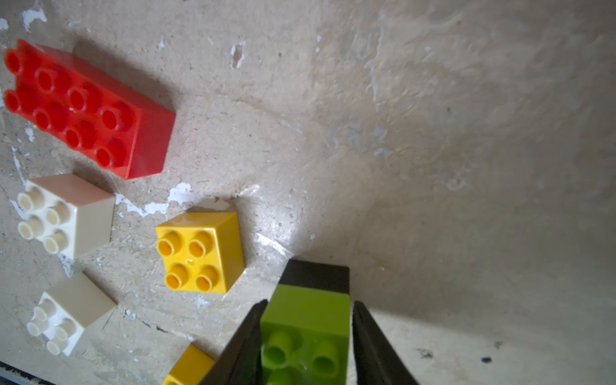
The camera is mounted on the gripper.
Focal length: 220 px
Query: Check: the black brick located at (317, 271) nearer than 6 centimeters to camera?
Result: no
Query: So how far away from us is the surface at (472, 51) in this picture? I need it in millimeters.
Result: Somewhere near 79 millimeters.
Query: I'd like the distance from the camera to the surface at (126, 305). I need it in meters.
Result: The camera is 0.146 meters from the surface at (126, 305).
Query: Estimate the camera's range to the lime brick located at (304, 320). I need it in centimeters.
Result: Around 7.8 centimeters.
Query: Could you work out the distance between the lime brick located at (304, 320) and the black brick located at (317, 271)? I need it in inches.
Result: Close to 1.1 inches.
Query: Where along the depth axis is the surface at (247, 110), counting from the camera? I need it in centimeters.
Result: Looks like 10.0 centimeters.
